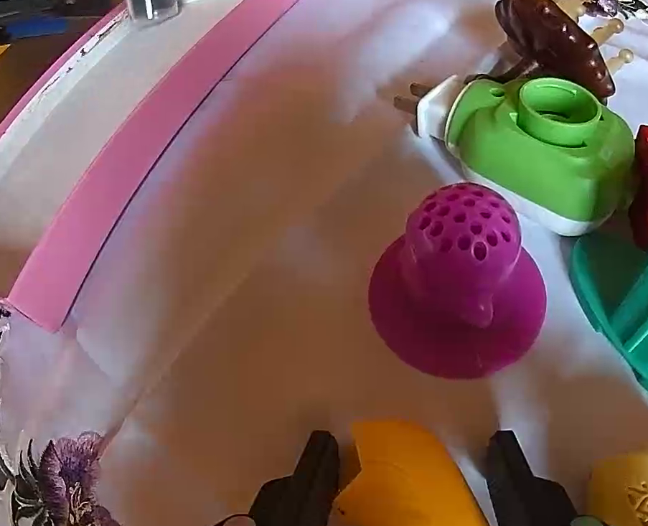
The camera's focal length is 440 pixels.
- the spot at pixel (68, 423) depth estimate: 13.9 cm
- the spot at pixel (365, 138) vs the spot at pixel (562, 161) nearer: the spot at pixel (562, 161)
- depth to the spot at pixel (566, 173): 11.7 cm
